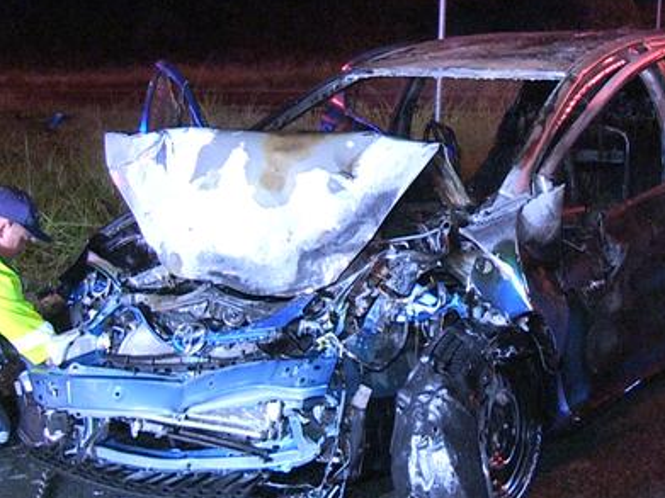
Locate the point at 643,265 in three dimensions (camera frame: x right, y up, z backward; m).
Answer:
(1.30, -0.07, -4.38)

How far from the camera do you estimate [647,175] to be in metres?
5.09

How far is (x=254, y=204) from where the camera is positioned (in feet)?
13.5

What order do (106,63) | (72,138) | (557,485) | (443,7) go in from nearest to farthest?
(557,485)
(443,7)
(72,138)
(106,63)

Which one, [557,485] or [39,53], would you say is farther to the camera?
[39,53]

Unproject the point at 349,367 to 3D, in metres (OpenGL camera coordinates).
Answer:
(0.06, -0.41, -3.71)

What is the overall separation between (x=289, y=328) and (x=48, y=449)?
111 cm

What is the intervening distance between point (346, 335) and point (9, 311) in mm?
1385

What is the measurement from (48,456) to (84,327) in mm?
501

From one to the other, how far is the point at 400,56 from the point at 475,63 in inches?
26.5

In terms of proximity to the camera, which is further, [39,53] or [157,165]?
[39,53]

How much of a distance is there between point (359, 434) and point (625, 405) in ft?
6.33

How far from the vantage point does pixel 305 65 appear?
32.6 metres

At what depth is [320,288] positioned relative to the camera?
389cm

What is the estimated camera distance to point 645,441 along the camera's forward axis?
463 cm

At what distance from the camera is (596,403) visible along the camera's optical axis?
4246mm

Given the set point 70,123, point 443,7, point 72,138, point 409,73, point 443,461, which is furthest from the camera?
point 70,123

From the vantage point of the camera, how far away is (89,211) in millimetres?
7477

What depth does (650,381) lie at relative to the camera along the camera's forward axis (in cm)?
538

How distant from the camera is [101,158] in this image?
343 inches

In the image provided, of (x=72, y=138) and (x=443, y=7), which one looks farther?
(x=72, y=138)

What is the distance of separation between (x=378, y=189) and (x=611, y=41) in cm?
158

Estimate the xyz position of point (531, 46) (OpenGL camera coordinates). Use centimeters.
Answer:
(94, 96, -501)
